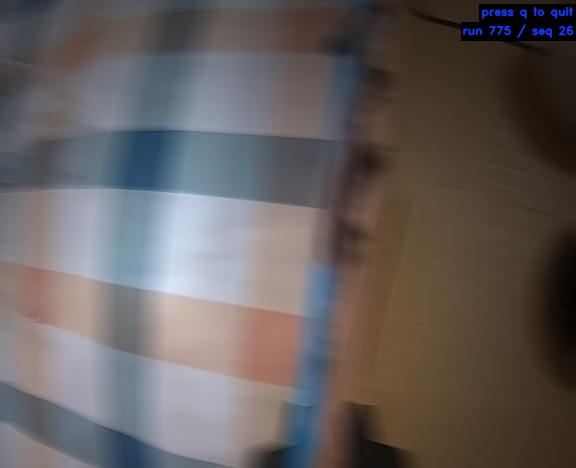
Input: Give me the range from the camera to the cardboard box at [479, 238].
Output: 13.8 centimetres
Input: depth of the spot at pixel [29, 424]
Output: 18.3 centimetres
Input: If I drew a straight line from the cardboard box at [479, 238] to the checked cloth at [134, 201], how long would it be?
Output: 15.4 centimetres
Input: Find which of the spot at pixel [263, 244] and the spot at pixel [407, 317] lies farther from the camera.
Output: The spot at pixel [263, 244]
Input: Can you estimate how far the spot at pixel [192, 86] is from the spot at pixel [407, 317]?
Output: 14.6 centimetres
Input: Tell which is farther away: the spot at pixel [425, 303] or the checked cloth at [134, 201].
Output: The checked cloth at [134, 201]
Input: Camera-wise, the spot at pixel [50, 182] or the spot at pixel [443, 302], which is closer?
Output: The spot at pixel [443, 302]
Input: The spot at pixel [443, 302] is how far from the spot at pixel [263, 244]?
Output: 7.6 centimetres
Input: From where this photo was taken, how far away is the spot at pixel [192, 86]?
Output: 17.8 centimetres
